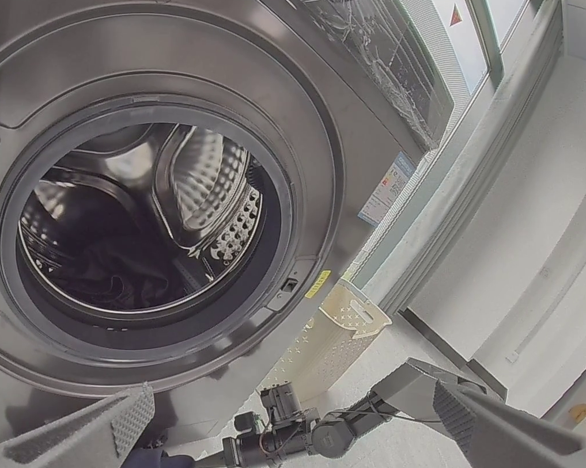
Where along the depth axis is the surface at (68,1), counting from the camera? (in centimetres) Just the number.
13.2
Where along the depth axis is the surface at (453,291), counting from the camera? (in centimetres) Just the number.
220.1
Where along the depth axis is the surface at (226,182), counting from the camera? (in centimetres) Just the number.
61.5
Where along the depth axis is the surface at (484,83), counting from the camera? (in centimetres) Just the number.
177.2
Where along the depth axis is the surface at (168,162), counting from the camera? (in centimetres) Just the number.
52.0
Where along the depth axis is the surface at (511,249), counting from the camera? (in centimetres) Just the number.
197.3
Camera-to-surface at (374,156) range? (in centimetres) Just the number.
36.6
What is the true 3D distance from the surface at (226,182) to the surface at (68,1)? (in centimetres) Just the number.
48.5
